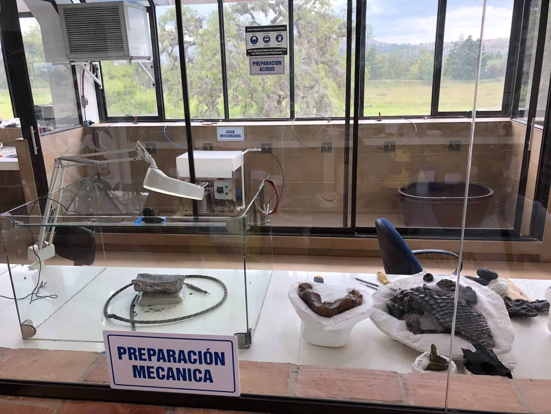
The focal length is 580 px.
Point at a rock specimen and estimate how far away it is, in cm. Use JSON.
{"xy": [442, 311], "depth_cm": 208.7}
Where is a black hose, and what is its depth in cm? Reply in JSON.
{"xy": [163, 321], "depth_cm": 208.0}
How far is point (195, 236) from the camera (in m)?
2.259
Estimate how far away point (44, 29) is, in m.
2.856
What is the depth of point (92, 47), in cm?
294.6
